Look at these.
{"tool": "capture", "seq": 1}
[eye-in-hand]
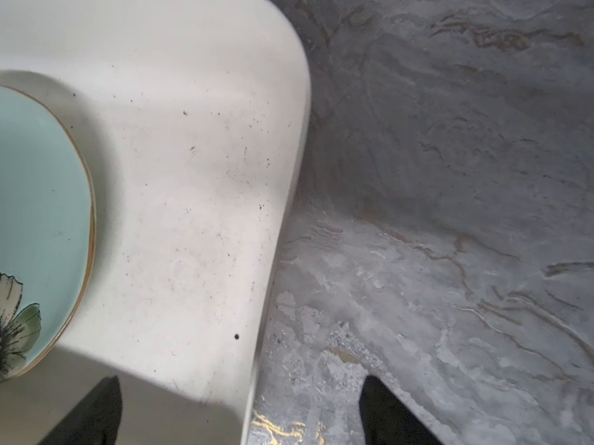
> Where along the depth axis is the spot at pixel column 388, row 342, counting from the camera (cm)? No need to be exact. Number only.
19
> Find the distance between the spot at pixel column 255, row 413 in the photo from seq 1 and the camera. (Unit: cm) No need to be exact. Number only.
19
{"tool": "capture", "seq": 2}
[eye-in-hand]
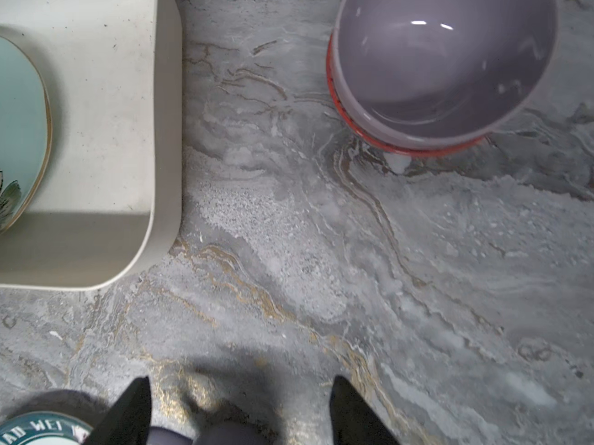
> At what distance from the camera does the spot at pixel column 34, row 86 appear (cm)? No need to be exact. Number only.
25
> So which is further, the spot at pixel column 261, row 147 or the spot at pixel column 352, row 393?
spot at pixel column 261, row 147
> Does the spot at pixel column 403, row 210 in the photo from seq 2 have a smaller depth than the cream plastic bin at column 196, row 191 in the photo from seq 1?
nope
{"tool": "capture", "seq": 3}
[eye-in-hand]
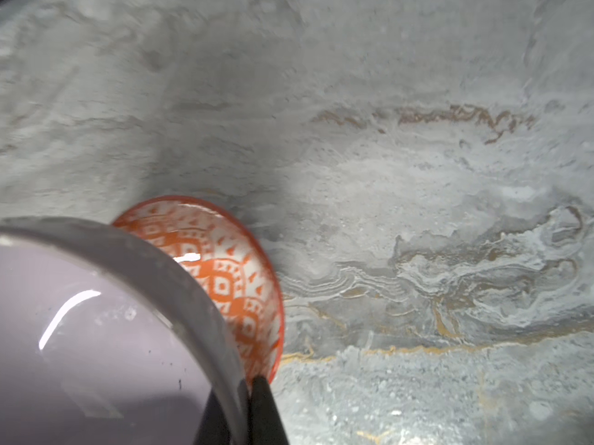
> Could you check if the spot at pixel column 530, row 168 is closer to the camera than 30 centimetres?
yep
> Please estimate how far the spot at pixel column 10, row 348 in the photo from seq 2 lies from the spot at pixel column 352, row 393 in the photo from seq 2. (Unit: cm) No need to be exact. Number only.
33
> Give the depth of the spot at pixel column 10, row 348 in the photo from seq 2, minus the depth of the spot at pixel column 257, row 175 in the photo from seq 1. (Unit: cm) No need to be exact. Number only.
5
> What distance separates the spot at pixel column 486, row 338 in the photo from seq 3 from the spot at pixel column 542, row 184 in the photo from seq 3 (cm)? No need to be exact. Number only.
9
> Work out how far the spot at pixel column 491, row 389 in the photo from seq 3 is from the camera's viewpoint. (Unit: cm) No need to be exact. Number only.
20
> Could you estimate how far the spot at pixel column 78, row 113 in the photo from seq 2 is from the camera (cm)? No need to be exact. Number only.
26
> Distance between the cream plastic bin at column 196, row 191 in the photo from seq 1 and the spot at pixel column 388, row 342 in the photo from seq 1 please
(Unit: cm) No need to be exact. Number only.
15
